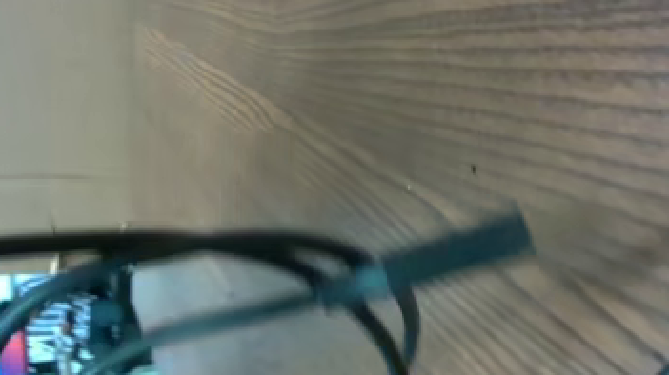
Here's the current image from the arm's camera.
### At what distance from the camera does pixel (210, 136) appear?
Depth: 53.0 centimetres.

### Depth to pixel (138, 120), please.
Somewhere near 83.6 centimetres.

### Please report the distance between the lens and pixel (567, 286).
It's 19.4 centimetres away.

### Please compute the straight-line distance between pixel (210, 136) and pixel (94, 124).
About 40.4 centimetres apart.

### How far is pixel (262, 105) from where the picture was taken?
About 42.0 centimetres from the camera.

